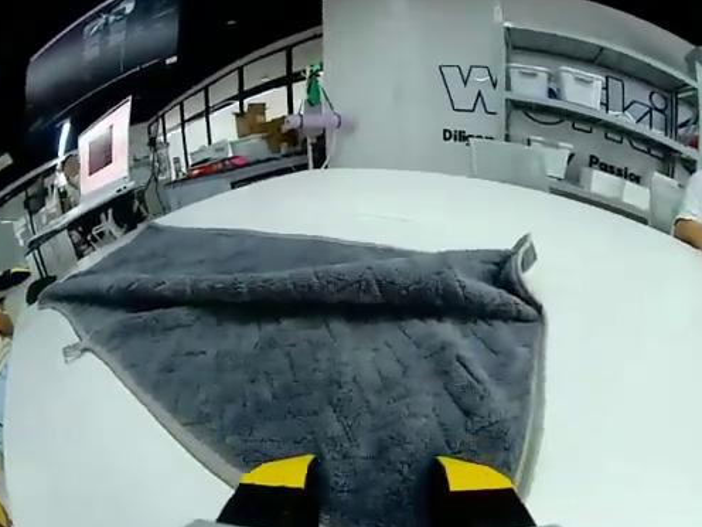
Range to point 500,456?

Measured from the camera, point 500,456 is 96 millimeters away.

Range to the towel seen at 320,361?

Measured from the camera, the towel seen at 320,361 is 164 millimeters away.

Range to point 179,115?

Measured from the camera, point 179,115 is 4342 millimeters away.

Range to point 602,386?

Measured from the camera, point 602,386 is 129 millimeters away.

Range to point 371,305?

Measured from the camera, point 371,305 is 203 millimeters away.

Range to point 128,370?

Measured from the camera, point 128,370 is 166 millimeters away.

